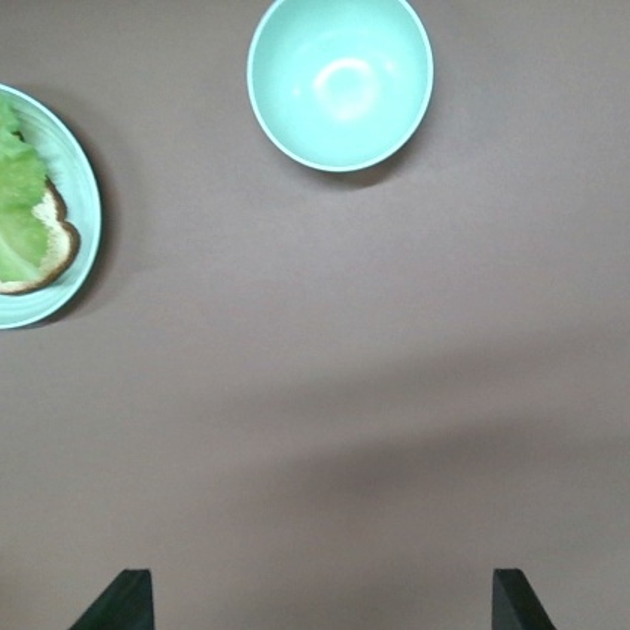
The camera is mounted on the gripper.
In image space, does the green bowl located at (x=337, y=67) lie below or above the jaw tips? In the 2D image, the green bowl located at (x=337, y=67) is above the jaw tips.
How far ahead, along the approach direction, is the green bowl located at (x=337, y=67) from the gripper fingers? To be level with the green bowl located at (x=337, y=67), the gripper must still advance 12.1 in.
